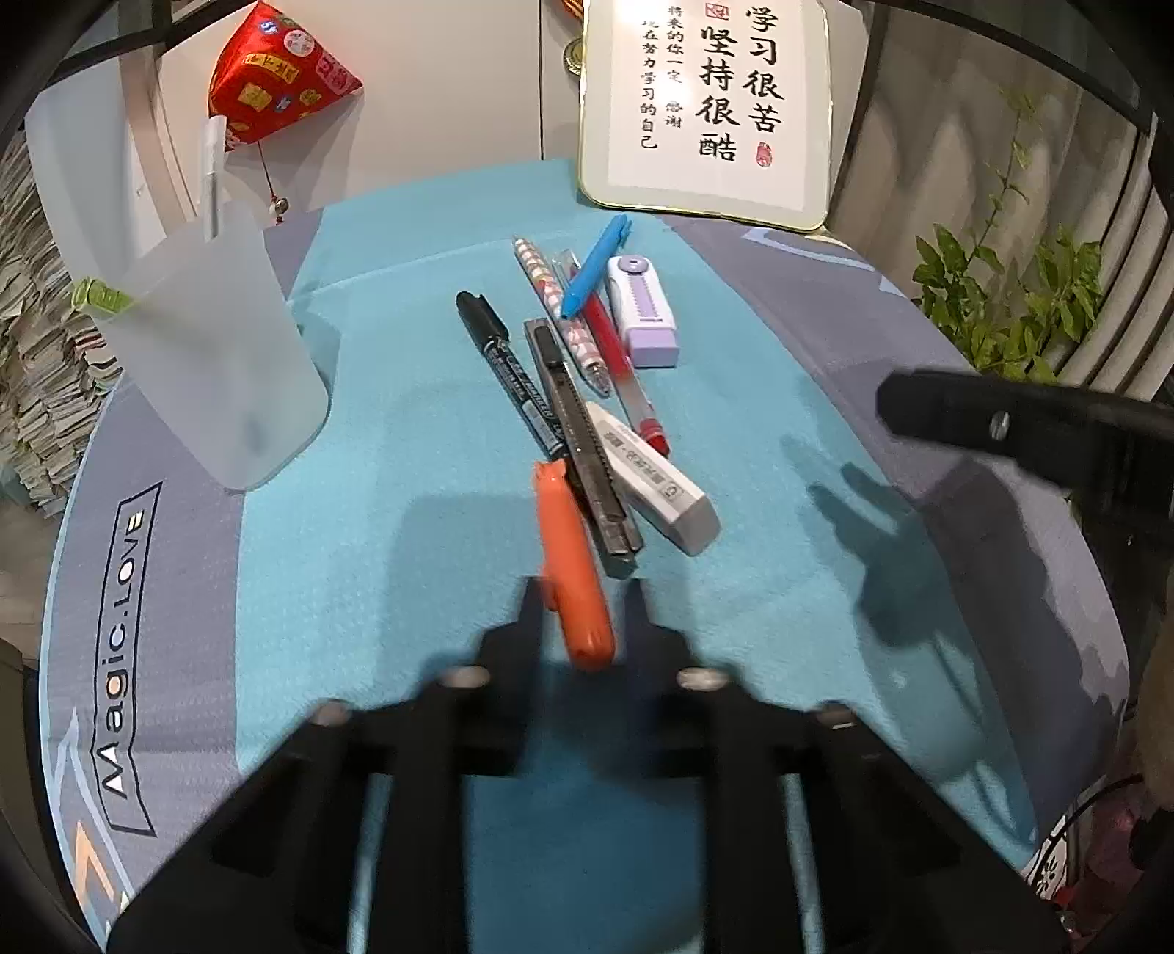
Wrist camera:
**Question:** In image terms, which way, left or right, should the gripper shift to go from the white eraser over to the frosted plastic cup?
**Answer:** left

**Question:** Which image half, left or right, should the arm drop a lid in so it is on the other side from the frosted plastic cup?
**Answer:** right

